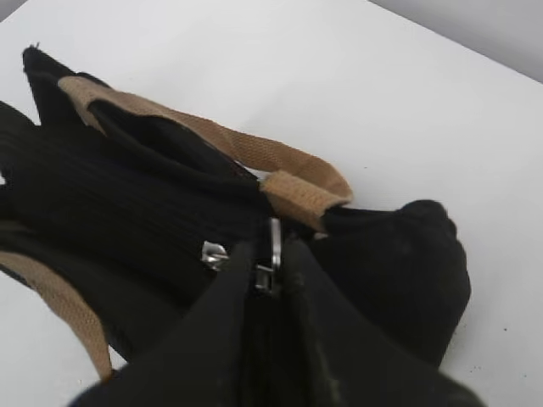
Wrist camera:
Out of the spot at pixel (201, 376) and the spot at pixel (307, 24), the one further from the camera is the spot at pixel (307, 24).
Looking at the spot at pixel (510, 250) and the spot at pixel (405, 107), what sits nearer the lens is the spot at pixel (510, 250).
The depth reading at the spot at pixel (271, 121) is 38.1 centimeters.
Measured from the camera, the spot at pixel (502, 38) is 36.4 centimeters away.
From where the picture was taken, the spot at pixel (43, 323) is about 35.9 centimeters away.
